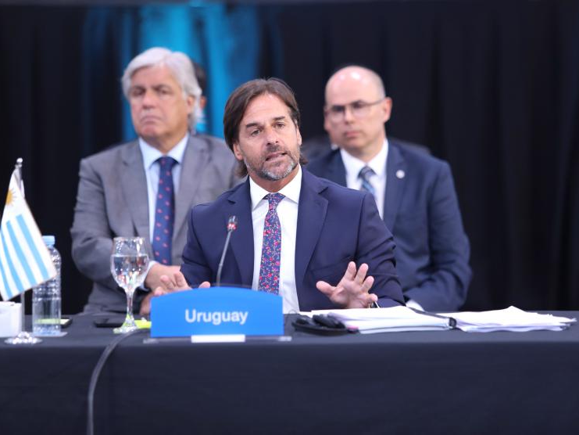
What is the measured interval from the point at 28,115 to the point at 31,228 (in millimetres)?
6461

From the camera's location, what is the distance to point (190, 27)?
11.6 meters

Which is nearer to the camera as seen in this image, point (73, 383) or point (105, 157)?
point (73, 383)

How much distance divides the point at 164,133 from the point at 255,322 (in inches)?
155

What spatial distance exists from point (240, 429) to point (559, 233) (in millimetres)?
6819

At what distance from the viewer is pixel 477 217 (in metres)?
11.2

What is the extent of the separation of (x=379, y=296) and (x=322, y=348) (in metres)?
1.68

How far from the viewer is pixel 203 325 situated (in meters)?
4.58

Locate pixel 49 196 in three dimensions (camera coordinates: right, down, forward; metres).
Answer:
(-1.47, -0.13, 11.44)

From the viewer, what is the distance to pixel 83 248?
795 centimetres

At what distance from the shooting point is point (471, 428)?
431 centimetres

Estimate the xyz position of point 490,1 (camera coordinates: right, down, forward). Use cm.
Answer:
(119, -128, 1108)

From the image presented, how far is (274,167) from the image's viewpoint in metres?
6.19

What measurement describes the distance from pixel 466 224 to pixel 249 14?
1846 mm

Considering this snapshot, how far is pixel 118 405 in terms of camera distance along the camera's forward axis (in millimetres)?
4370

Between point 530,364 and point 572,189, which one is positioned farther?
point 572,189

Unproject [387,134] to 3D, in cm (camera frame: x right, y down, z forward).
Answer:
(59, -50, 1126)

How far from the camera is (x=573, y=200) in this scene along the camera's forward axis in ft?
35.8

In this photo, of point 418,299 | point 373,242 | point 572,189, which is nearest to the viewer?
point 373,242

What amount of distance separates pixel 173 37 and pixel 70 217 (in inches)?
50.2

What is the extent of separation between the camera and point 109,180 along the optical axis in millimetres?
8287

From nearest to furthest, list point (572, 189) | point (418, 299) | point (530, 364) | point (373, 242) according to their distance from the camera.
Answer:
point (530, 364)
point (373, 242)
point (418, 299)
point (572, 189)

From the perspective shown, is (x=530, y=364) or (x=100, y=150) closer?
(x=530, y=364)
